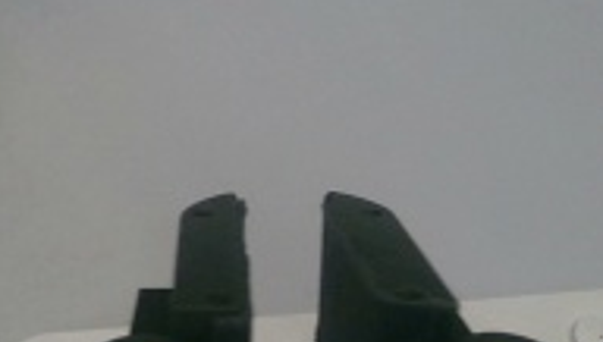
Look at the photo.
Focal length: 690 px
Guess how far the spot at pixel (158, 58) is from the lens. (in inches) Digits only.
12.5
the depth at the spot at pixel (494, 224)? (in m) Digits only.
0.272
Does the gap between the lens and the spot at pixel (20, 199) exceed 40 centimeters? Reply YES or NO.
NO.
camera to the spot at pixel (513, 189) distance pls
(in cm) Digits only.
28.3
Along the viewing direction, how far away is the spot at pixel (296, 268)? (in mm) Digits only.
249
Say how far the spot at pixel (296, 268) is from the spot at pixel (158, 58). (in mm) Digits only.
129
